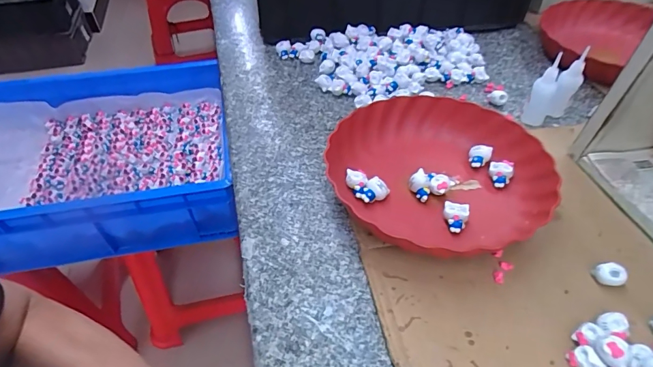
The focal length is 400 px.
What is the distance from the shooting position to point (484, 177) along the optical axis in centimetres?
49.2

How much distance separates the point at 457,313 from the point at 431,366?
5.8 cm

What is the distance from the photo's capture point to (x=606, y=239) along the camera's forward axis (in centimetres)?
42.9

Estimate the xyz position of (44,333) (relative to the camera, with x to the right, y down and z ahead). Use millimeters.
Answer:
(-202, 108, 288)

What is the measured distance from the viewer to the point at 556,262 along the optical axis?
413 mm

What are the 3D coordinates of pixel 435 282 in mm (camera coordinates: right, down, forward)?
(107, 98, 397)

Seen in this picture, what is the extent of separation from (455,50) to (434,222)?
356mm

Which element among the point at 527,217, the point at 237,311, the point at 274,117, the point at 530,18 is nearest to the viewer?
the point at 527,217

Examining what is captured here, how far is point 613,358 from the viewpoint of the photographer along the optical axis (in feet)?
1.041

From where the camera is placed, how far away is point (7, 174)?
2.707ft

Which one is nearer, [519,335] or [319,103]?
[519,335]

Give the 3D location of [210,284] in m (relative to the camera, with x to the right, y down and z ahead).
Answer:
(-0.398, 0.349, 1.388)

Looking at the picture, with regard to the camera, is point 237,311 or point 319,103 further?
point 237,311

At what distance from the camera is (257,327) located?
0.375 metres

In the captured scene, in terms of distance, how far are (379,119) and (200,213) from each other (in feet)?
1.176

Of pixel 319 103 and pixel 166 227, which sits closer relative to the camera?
pixel 319 103

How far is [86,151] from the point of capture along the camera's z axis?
849mm

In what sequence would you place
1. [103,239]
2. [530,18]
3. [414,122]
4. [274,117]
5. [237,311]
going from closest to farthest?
[414,122]
[274,117]
[103,239]
[530,18]
[237,311]

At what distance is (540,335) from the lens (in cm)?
36.1

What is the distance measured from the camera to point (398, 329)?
14.25 inches

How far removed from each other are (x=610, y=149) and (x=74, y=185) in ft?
2.897

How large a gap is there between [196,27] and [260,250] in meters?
2.213

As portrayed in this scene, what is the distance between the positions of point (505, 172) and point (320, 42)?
41.7 cm
